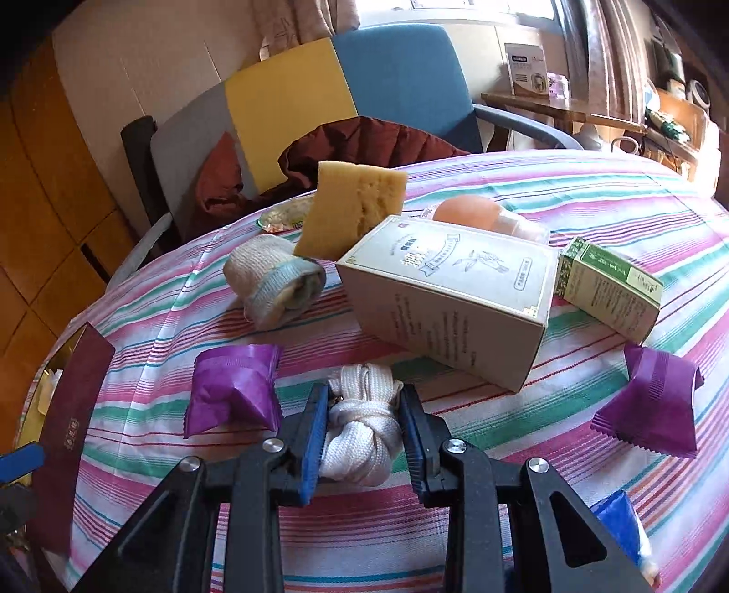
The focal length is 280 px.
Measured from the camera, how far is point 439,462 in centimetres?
7.3

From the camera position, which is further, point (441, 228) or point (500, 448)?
point (441, 228)

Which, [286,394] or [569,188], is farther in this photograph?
[569,188]

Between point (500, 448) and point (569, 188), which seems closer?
point (500, 448)

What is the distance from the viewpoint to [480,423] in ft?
0.364

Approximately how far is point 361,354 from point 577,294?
0.136 m

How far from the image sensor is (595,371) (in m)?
0.105

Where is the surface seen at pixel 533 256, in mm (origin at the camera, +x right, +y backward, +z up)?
(75, -104, 27)

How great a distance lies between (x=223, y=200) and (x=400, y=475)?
702 mm

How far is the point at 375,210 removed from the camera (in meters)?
0.165

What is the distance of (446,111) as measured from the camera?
26.31 inches

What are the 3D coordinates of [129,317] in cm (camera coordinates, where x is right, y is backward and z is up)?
(-31.6, -28.2, 0.2)

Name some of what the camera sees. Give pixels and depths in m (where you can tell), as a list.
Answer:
- yellow sponge (351, 210): 0.163 m
- small green box (608, 289)
- purple packet (235, 392): 0.117 m
- large beige box (446, 296): 0.102 m
- rolled towel (275, 285): 0.162 m
- striped cloth (592, 191)

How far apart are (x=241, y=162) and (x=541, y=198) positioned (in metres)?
0.862

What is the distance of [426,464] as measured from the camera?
0.236 feet

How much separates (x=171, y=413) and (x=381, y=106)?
2.914ft

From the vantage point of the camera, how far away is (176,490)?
52 millimetres

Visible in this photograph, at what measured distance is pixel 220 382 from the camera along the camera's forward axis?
0.118 m
